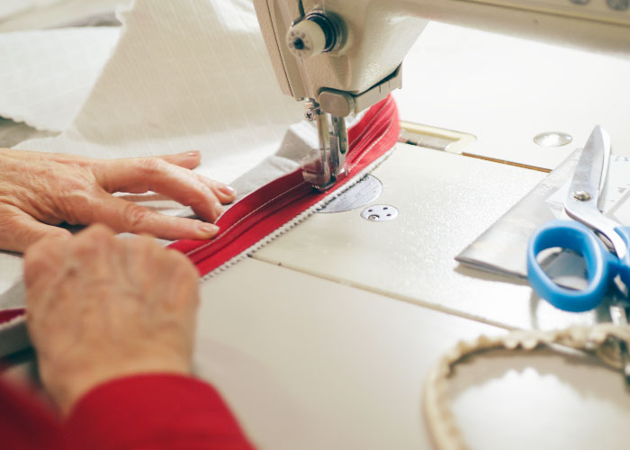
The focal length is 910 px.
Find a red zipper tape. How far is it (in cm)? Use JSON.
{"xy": [291, 194], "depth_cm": 63.0}
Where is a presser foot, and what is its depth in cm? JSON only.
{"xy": [328, 150], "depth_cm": 63.1}
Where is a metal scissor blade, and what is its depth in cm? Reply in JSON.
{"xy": [591, 189], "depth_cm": 57.0}
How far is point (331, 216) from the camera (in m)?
0.61
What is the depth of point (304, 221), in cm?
60.9
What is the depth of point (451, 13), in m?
0.54
